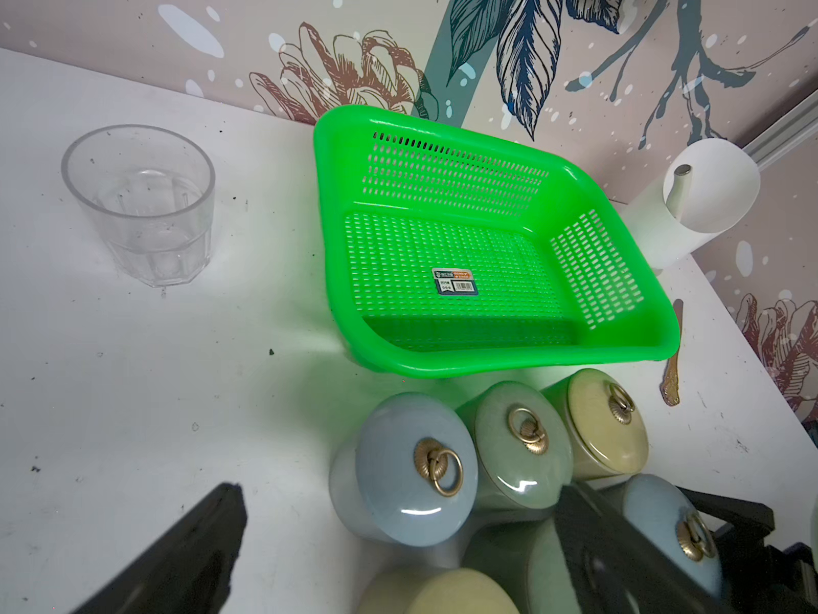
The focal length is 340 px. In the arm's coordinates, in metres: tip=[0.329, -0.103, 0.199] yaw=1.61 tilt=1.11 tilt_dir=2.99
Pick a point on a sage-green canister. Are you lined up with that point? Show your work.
Sage-green canister: at (516, 427)
Spot straight below the gripper: (304, 532)
Offset right in the image ≈ 0.117 m
Offset up in the image ≈ 0.053 m
Image right, in the arm's axes = (cos(yaw), sin(yaw)) = (cos(1.61), sin(1.61)) = (-0.039, 0.999)
Image up, in the arm's axes = (-sin(yaw), cos(yaw)) = (-0.999, -0.039)
Move = offset right × image right + offset up × image up = 0.117 × (-0.039, 0.999) + 0.053 × (-0.999, -0.039) = (-0.058, 0.115) m
Target = tip + move = (0.329, -0.103) + (-0.058, 0.115) = (0.271, 0.012) m
Length of the move = √((-0.058)² + 0.115²) = 0.129 m
Lined up (within 0.02 m)? 0.129 ≥ 0.02, so no
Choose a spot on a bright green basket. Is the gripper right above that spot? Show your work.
Bright green basket: at (434, 195)
Spot straight below the gripper: (304, 532)
Offset right in the image ≈ 0.097 m
Offset up in the image ≈ 0.322 m
Image right, in the arm's axes = (cos(yaw), sin(yaw)) = (cos(1.61), sin(1.61)) = (-0.039, 0.999)
Image up, in the arm's axes = (-sin(yaw), cos(yaw)) = (-0.999, -0.039)
Move = offset right × image right + offset up × image up = 0.097 × (-0.039, 0.999) + 0.322 × (-0.999, -0.039) = (-0.325, 0.084) m
Target = tip + move = (0.329, -0.103) + (-0.325, 0.084) = (0.004, -0.019) m
Length of the move = √((-0.325)² + 0.084²) = 0.336 m
Lined up (within 0.02 m)? 0.336 ≥ 0.02, so no
